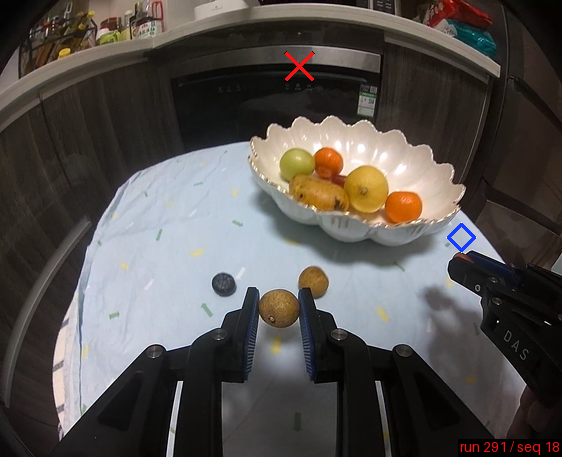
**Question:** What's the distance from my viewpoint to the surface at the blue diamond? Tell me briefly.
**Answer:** 8.6 in or so.

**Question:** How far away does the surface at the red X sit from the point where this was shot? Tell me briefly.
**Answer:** Estimated at 15.5 in.

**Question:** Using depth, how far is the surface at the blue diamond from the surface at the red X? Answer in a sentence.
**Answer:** My estimate is 19.3 in.

